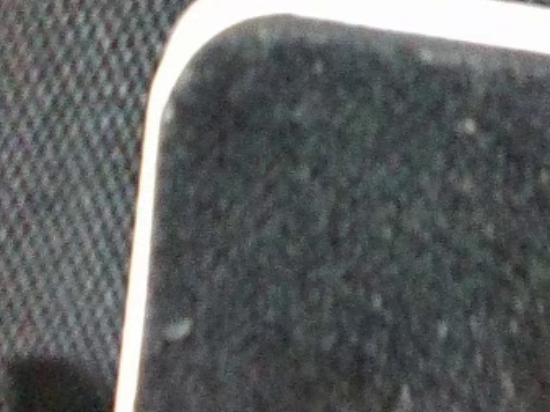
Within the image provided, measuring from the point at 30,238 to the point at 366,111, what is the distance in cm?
5.1

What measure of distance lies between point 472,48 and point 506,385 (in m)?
0.036

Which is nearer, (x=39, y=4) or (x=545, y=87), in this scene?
(x=545, y=87)

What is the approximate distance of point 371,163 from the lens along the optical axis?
9.7 cm

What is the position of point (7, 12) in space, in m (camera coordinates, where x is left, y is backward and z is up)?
(0.031, -0.117, 0.023)

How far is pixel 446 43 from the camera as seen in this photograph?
94 millimetres

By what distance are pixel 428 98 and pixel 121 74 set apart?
4.1 centimetres

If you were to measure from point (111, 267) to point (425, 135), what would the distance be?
1.90 inches

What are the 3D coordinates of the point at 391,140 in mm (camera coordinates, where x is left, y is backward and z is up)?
(-11, -96, 6)

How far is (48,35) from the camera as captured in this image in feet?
0.384

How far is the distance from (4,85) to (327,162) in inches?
1.75

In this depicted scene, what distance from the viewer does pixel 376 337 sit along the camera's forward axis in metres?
0.103

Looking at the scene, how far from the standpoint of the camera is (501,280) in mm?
100

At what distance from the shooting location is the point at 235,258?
0.101 metres

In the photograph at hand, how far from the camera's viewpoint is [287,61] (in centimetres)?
9.4

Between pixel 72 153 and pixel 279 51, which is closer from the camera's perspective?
pixel 279 51

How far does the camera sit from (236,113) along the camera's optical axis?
96 mm

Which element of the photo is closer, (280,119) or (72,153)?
(280,119)

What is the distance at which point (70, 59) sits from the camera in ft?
0.387

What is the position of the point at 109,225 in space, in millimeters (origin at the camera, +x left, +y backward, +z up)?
(20, -124, -2)

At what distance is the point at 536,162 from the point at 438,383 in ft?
0.085
